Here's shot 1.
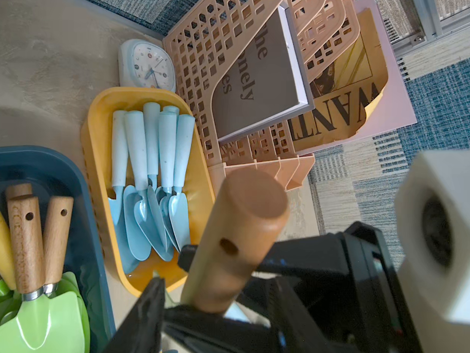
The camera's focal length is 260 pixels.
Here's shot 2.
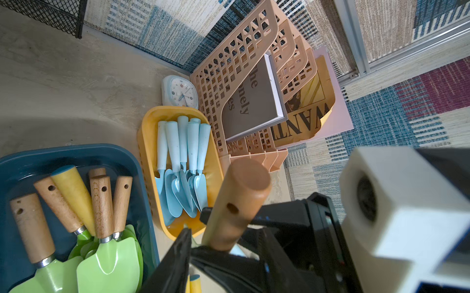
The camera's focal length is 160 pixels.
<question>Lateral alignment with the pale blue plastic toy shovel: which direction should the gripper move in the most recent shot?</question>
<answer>left</answer>
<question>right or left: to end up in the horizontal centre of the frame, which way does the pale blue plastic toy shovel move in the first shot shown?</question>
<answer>right</answer>
